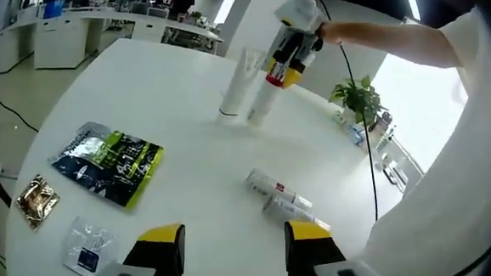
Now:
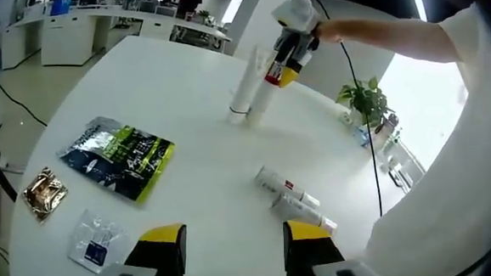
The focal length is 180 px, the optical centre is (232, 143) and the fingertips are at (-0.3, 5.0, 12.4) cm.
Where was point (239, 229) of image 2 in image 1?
[231, 233]
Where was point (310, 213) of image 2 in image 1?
[302, 215]
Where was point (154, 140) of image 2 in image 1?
[143, 145]
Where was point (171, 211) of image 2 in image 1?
[162, 216]
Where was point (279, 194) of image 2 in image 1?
[270, 196]
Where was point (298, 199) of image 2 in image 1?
[290, 202]
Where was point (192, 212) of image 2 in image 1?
[184, 215]
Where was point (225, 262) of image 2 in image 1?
[218, 265]
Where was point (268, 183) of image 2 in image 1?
[259, 185]
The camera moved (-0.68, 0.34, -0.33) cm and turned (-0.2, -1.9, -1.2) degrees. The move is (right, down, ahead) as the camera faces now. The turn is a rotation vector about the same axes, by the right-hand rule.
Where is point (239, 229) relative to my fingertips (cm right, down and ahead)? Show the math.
Match in image 1: (231, 233)
Lens distortion: small
Without the rotation = (231, 233) rotated by (0.2, 1.9, 1.2) degrees = (235, 232)
Shift in x = 235 - 239 = -4 px, too small to triangulate
Depth ≈ 21.3 cm
Right of the camera ≈ 1.0 cm
Down from the camera ≈ 11.2 cm
Offset = (right, down, depth) - fingertips = (1.0, 11.2, 21.3) - (-0.3, 5.0, 12.4) = (1.3, 6.2, 8.9) cm
Between the fingers? no
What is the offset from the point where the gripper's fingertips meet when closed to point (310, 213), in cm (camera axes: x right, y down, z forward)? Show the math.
Match in image 1: (302, 215)
Lens distortion: too large to triangulate
Depth ≈ 24.3 cm
Right of the camera ≈ 12.0 cm
Down from the camera ≈ 10.8 cm
Offset = (right, down, depth) - fingertips = (12.0, 10.8, 24.3) - (-0.3, 5.0, 12.4) = (12.3, 5.8, 11.9) cm
Between the fingers? no
